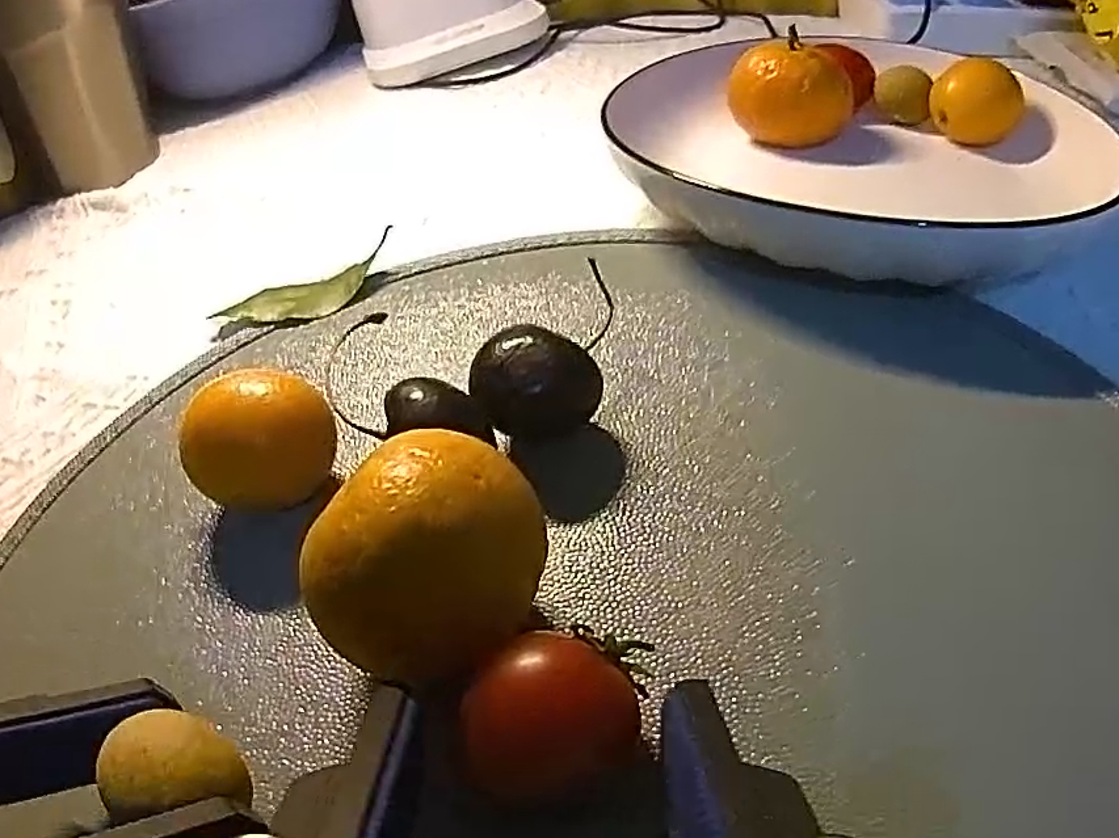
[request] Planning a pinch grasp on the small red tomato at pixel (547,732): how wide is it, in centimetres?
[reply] 2.7cm
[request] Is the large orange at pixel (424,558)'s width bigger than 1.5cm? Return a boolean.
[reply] true
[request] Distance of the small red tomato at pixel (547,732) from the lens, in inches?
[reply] 4.4in
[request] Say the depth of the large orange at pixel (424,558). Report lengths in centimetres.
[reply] 11.9cm
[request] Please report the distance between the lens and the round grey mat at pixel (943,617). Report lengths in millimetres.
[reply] 136mm
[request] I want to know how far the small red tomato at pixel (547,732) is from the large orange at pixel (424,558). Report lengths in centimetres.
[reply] 3.1cm
